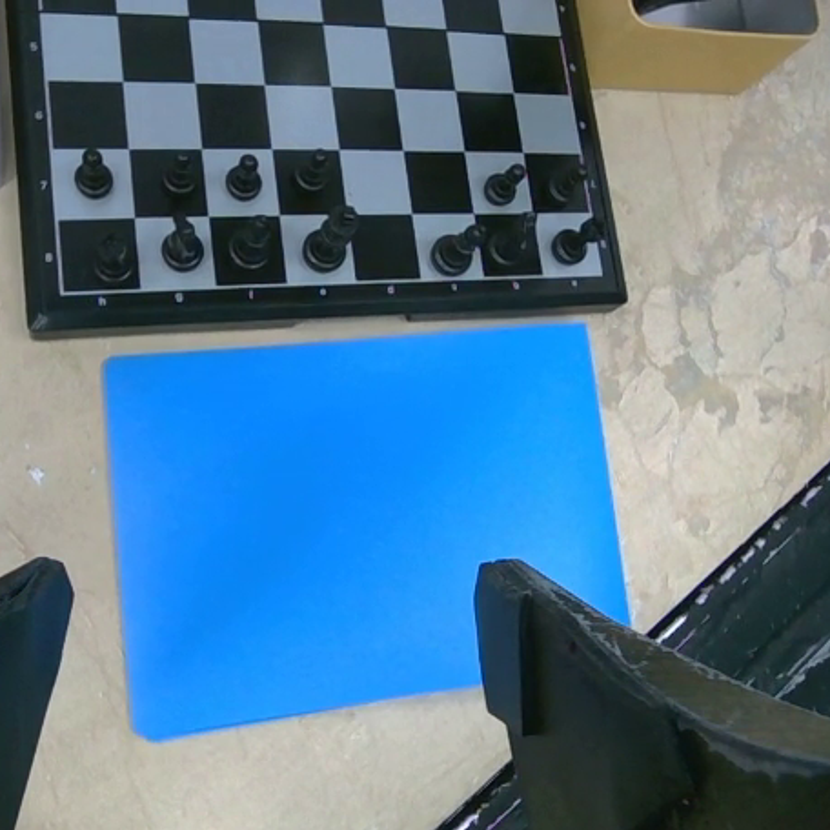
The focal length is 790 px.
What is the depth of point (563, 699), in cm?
10.7
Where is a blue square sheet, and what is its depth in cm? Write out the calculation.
Position in the image: (341, 468)
Edge pixels: (117, 551), (610, 498)
Span in the image = √((610 − 117)² + (551 − 498)²) = 496 px
True span ≈ 22.4 cm
Depth = focal length × true span ÷ span in the image = 790 × 22.4 ÷ 496 = 35.7 cm
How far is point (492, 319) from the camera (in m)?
0.378
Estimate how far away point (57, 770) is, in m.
0.309
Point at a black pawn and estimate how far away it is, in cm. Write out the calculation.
Position in the image: (454, 250)
Edge pixels: (437, 270), (480, 227)
Span in the image = √((480 − 437)² + (270 − 227)²) = 61 px
True span ≈ 2.9 cm
Depth = focal length × true span ÷ span in the image = 790 × 2.9 ÷ 61 = 37.6 cm
